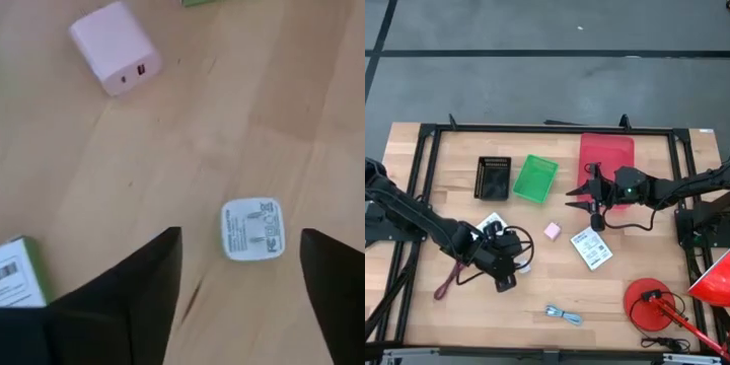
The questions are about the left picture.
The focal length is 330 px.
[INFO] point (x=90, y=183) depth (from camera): 21.2 centimetres
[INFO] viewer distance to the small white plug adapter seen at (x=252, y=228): 16.9 centimetres
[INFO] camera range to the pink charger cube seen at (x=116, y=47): 20.6 centimetres
